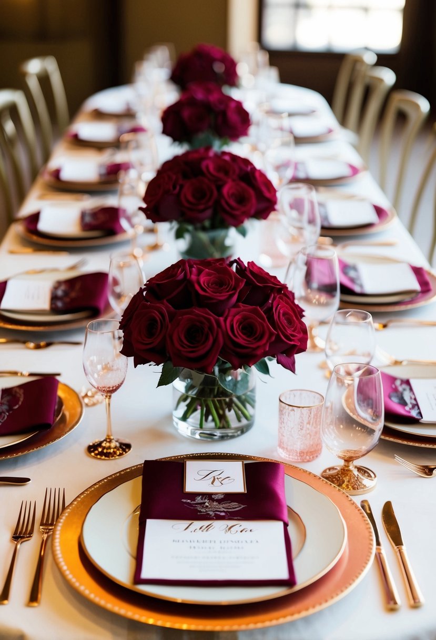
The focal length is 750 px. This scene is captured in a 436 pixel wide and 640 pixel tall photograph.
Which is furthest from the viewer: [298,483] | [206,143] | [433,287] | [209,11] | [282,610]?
[209,11]

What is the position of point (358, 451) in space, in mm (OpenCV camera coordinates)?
(195, 183, 1040)

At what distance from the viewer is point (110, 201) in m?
2.32

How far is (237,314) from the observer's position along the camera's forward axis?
1.01 m

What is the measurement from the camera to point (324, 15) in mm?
7031

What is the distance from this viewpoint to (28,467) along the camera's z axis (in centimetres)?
111

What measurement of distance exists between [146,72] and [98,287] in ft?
7.58

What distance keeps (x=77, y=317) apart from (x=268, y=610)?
87 centimetres

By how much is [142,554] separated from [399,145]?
6.36 meters

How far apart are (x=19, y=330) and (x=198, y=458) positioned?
0.64 metres

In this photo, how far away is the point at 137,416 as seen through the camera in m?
1.25

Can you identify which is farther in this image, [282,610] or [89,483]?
[89,483]

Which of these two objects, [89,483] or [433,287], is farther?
[433,287]

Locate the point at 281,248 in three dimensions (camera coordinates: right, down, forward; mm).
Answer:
(148, -167, 1758)

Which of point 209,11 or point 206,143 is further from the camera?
point 209,11

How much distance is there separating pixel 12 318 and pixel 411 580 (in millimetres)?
976

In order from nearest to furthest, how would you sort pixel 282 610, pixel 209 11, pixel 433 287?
1. pixel 282 610
2. pixel 433 287
3. pixel 209 11

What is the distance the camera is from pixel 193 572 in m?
0.84

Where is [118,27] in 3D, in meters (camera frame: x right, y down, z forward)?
(-0.88, -2.59, 6.63)

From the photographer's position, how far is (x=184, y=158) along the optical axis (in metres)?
1.63

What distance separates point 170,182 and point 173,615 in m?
0.98

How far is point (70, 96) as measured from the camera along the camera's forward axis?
269 inches

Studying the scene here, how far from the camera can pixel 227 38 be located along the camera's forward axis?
6309 millimetres
